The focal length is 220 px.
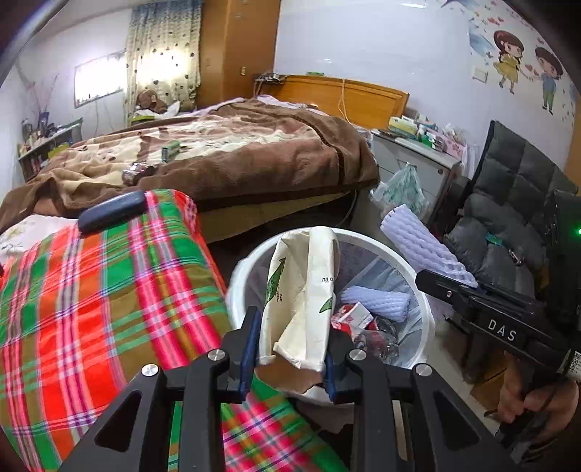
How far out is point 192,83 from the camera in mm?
1753

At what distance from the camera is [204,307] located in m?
0.208

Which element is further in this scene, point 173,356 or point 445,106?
point 445,106

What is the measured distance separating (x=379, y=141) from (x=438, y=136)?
0.322 meters

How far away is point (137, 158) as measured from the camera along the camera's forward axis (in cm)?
72.2

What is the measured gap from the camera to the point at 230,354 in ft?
0.260

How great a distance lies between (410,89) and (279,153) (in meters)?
0.973

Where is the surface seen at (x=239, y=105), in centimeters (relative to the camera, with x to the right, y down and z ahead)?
(-39.2, -121.6, 148.7)

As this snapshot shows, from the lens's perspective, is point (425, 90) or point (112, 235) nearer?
point (112, 235)

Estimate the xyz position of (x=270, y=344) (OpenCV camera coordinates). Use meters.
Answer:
(-0.007, 0.039, 0.091)

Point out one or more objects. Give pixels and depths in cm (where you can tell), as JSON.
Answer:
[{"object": "red-and-white carton", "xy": [353, 316], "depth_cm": 27.2}, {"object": "paper bag", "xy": [304, 291]}, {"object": "white bin", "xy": [422, 309], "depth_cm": 23.1}, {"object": "plaid cover", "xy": [108, 309], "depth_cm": 18.5}]

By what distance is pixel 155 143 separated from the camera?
2.857 feet

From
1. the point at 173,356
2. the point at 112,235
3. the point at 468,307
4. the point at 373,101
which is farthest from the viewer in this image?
the point at 373,101

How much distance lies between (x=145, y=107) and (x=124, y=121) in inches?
11.41

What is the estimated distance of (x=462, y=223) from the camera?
53.2cm

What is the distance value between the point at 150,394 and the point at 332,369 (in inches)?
2.55

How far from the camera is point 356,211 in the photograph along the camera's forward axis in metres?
1.092

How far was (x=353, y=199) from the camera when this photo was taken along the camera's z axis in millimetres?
1012
